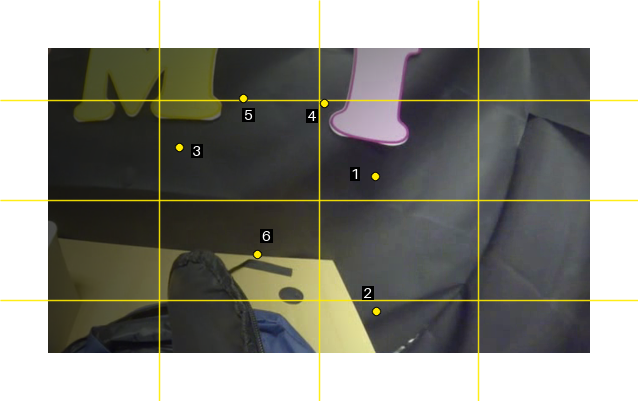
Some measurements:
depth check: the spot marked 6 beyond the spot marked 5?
Yes
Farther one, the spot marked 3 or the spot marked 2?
The spot marked 2
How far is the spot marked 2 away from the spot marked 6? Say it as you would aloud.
Four hundred twenty-eight millimetres
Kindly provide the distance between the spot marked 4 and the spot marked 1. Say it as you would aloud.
Two hundred eleven millimetres
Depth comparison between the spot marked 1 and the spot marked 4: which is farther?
The spot marked 1
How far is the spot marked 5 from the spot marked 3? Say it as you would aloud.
One hundred seventy-five millimetres
